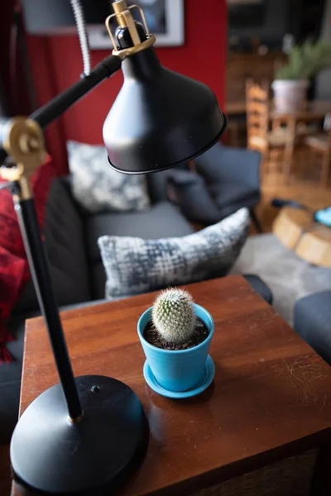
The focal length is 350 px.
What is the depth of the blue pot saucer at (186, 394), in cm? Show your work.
Endpoints: (143, 377), (215, 372)
Physical size ≈ 16.0 cm
Size in pixels = sqrt((215 - 143)^2 + (377 - 372)^2) = 72 px
Distance = focal length * physical size / size in pixels = 350 * 16.0 / 72 = 77.8 cm
